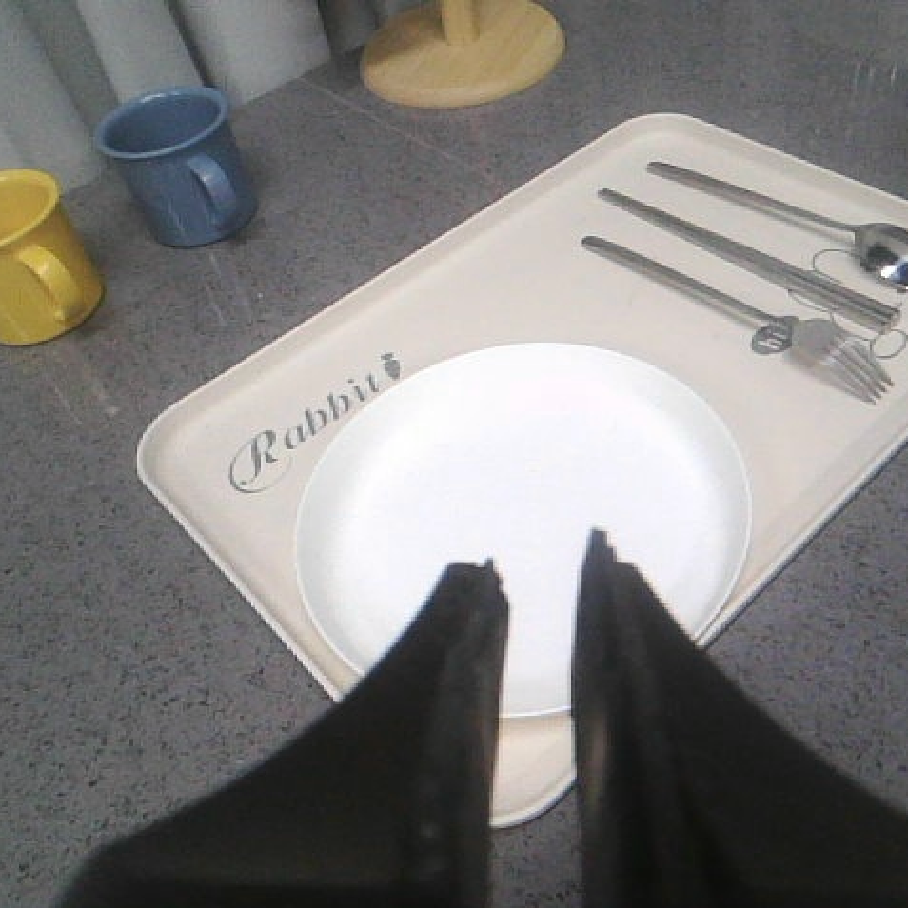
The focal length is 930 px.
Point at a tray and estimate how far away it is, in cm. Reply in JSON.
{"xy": [229, 455], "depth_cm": 43.7}
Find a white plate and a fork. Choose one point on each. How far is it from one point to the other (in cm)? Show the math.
White plate: at (509, 452), depth ≈ 41.7 cm
Fork: at (817, 343), depth ≈ 44.6 cm
Difference in the image plane ≈ 15.5 cm
Depth difference = 44.6 − 41.7 = 2.9 cm
Distance = √(difference in the image plane² + depth difference²) = √(15.5² + 2.9²) = 15.8 cm
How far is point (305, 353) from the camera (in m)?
0.480
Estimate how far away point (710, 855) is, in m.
0.062
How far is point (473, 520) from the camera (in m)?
0.393
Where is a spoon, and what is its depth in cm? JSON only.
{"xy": [889, 252], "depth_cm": 47.3}
